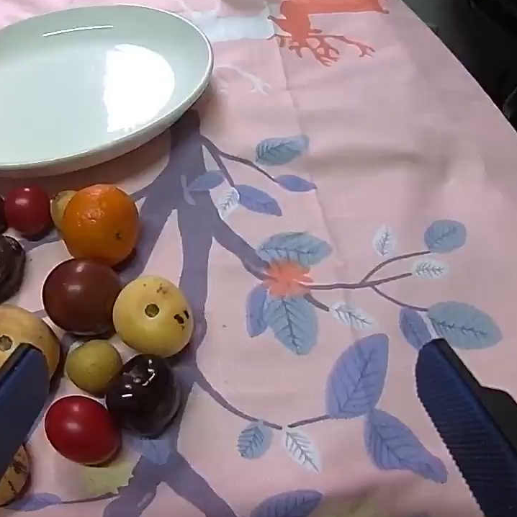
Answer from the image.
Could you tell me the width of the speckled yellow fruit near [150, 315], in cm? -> 3.6cm.
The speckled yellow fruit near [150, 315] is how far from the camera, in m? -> 0.193m.
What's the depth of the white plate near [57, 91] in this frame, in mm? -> 353mm.
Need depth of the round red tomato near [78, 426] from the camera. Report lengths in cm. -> 16.2cm.
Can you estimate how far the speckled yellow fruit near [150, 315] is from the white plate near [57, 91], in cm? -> 25.0cm.
